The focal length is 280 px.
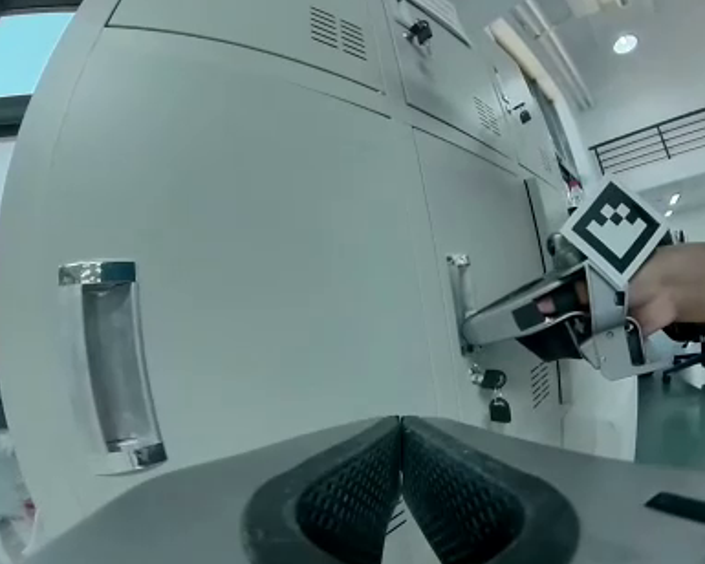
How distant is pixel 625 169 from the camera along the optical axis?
11.262 feet

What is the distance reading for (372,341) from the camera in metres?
0.21

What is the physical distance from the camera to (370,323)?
214 millimetres

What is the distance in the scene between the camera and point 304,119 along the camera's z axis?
0.21 metres

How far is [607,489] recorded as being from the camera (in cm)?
3.8

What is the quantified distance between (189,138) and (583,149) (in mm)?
5971

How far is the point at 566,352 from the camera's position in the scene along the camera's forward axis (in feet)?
0.75

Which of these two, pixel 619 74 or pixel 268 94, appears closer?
pixel 268 94

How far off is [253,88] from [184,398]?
0.717 feet

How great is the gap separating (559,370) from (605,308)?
0.34m

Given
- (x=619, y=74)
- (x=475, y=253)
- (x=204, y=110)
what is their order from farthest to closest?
(x=619, y=74) > (x=475, y=253) > (x=204, y=110)

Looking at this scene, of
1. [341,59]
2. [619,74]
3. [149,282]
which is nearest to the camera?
[149,282]

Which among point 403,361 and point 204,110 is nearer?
point 204,110

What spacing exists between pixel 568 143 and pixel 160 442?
19.603 ft

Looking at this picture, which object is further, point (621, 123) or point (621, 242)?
point (621, 123)

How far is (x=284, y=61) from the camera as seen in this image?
207 mm

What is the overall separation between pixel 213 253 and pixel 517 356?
1.209 ft

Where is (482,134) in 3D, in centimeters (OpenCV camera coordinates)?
(20.0, -23.8, 37.7)

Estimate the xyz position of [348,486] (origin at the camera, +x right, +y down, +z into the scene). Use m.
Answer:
(-0.003, 0.059, 0.070)

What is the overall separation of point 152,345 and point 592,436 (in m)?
0.86

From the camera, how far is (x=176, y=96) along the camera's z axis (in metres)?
0.16

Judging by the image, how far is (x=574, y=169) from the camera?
11.891ft

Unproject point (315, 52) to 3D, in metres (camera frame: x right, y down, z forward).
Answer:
(-0.043, -0.223, 0.227)
